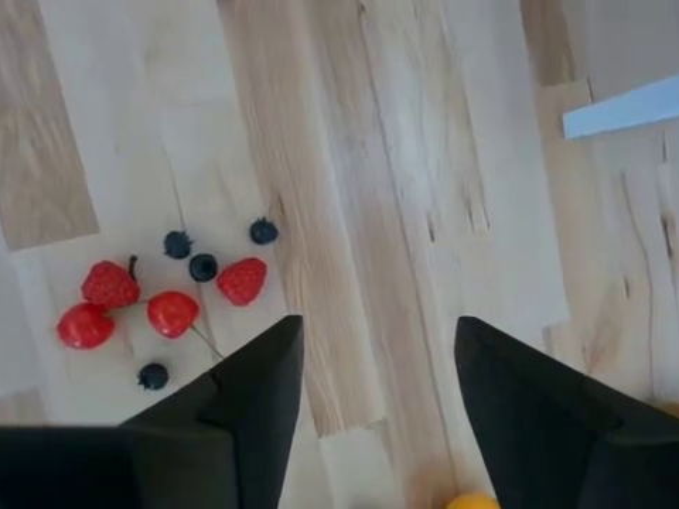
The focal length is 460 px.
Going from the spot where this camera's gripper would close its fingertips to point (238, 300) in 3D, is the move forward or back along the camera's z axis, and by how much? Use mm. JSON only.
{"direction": "forward", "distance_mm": 130}

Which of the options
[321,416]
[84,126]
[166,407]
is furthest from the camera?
[321,416]

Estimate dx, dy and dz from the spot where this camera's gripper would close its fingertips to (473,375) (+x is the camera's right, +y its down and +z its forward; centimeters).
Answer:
(1.7, 0.6, -1.5)

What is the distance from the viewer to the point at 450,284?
0.278 meters

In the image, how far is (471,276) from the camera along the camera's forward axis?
280 mm

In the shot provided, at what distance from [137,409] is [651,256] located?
0.333 meters

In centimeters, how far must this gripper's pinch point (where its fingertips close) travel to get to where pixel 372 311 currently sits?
16.3

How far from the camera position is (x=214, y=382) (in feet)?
0.229

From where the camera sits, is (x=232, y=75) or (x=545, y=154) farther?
(x=545, y=154)

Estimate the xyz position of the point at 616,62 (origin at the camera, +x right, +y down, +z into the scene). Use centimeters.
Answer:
(17.4, -12.0, 28.5)

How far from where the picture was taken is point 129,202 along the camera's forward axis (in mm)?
244

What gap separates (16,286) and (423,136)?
237 millimetres

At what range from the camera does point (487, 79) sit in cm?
27.2

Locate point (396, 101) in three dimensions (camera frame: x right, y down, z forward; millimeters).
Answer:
(33, -88, 264)

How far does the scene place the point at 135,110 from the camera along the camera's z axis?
24.1 centimetres

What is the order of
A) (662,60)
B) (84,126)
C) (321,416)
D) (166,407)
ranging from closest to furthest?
(166,407), (84,126), (321,416), (662,60)

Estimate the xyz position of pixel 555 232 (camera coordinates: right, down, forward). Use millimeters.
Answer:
(136, -14, 288)

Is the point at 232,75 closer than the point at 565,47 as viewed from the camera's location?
Yes

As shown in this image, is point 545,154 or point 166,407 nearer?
point 166,407

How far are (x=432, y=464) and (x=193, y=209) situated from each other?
21.1 centimetres

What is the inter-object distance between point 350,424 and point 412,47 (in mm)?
225

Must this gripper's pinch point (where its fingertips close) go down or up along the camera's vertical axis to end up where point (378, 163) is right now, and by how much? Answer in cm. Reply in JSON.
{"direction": "up", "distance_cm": 7.1}

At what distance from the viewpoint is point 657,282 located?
0.995 ft

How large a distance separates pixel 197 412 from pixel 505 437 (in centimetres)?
5.3

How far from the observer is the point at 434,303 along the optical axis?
27.7 cm

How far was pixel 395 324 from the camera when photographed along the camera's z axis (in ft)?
0.899

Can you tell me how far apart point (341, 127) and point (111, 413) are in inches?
8.03
